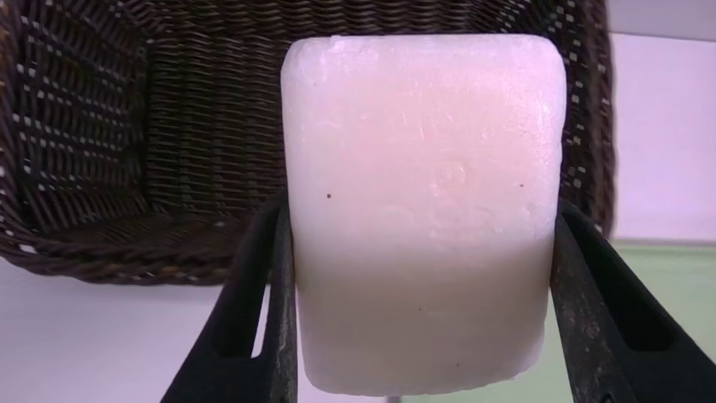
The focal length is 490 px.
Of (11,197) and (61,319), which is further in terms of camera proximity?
(61,319)

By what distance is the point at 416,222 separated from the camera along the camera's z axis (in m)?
0.112

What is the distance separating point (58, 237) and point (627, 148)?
1.206 ft

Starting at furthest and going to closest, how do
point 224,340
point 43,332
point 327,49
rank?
point 43,332, point 327,49, point 224,340

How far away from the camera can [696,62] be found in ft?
1.228

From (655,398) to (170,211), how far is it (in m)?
0.295

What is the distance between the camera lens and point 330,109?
4.27 inches

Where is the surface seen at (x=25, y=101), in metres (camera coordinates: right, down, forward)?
(-0.156, -0.047, 0.237)

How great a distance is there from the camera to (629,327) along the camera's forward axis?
90 mm

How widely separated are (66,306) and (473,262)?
293mm

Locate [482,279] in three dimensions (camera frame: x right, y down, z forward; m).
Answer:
(0.030, 0.019, 0.115)

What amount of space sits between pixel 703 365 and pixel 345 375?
0.259ft

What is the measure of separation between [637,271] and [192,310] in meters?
0.306

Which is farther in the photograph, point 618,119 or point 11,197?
point 618,119

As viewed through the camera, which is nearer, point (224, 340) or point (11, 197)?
point (224, 340)

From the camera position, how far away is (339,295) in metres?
0.117

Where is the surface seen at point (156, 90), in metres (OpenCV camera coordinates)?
(-0.133, -0.073, 0.332)

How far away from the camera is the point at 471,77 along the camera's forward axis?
10.6 cm

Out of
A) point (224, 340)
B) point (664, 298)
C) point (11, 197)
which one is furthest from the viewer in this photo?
point (664, 298)

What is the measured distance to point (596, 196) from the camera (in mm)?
236

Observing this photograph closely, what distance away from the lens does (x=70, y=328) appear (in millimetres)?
307

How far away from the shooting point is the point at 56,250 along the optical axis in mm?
220

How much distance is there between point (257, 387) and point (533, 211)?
0.072m
